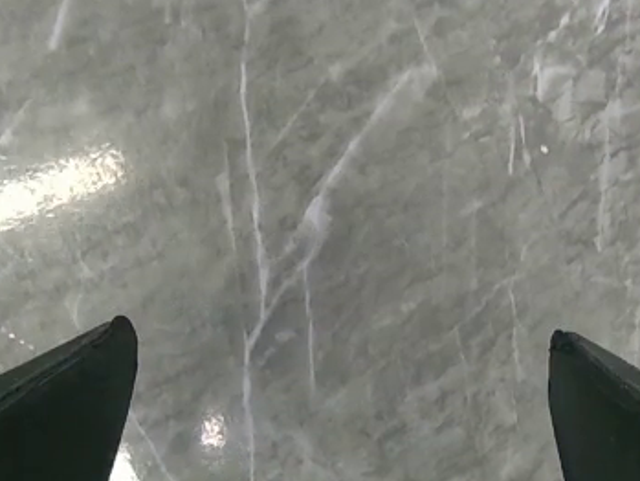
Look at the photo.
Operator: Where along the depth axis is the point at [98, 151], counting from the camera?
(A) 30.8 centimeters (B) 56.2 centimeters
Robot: (A)
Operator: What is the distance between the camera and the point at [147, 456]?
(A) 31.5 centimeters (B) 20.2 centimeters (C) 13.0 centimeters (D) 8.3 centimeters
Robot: (A)
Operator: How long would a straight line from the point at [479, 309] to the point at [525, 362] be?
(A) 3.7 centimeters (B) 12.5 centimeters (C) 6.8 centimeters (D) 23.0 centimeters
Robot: (A)
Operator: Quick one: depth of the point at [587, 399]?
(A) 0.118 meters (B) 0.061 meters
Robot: (A)
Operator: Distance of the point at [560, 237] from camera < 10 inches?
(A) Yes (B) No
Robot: (B)
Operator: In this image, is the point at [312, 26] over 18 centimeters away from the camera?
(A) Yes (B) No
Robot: (A)
